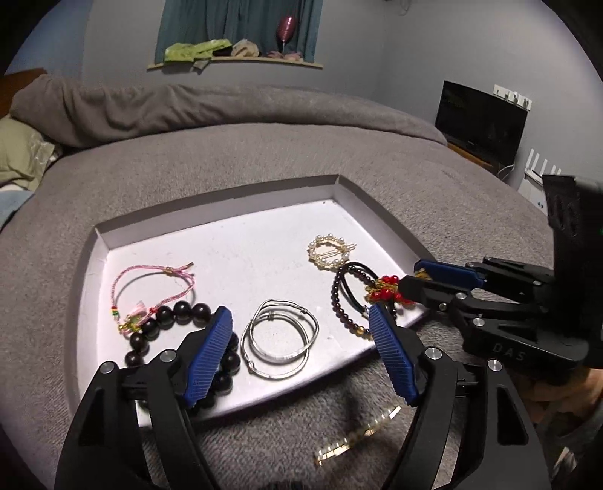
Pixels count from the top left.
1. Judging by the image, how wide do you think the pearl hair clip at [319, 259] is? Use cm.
Best guess: 3.9 cm.
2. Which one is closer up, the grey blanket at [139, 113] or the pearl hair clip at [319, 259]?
The pearl hair clip is closer.
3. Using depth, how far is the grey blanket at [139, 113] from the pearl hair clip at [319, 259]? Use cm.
70.9 cm
